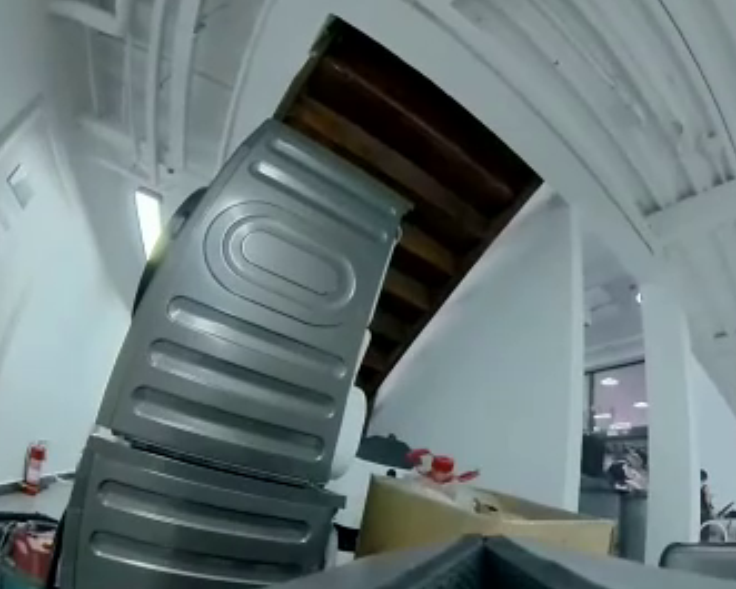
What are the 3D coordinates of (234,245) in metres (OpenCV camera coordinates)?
(-0.293, -0.111, 0.779)

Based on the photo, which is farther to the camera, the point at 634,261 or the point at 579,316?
the point at 634,261

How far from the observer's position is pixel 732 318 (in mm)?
1908

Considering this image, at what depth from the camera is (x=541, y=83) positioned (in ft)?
4.491

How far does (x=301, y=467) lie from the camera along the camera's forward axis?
65.8cm

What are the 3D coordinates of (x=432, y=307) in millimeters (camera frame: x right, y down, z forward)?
(389, 76, 2070)

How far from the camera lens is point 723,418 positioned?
323.0 centimetres

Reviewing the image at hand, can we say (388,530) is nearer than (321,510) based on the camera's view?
No

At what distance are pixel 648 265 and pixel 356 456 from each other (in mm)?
2004

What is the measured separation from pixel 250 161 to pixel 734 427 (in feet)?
23.347

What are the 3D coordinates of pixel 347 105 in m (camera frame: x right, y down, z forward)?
(-0.130, -0.881, 1.592)

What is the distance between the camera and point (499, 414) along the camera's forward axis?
1.342m

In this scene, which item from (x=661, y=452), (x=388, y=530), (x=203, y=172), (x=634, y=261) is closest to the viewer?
(x=388, y=530)

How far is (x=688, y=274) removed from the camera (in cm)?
181.1

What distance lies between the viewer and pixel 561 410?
41.03 inches

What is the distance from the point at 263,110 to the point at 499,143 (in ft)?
3.902

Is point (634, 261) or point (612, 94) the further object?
point (634, 261)

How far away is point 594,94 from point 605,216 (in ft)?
2.071

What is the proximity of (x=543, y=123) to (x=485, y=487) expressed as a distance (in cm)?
161.4

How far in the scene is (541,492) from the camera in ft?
3.077

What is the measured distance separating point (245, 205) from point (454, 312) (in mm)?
1595

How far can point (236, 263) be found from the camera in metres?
0.768

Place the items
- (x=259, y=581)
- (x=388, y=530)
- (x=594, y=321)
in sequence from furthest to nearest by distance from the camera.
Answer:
(x=594, y=321) > (x=388, y=530) > (x=259, y=581)
